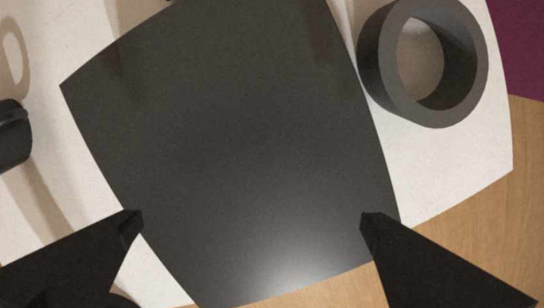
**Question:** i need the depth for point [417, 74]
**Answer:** around 0.213 metres

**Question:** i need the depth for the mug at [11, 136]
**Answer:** around 0.190 metres

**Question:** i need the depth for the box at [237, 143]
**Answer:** around 0.136 metres

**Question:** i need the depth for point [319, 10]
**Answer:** around 0.116 metres

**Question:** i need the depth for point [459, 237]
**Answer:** around 1.012 metres

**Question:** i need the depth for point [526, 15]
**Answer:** around 0.289 metres

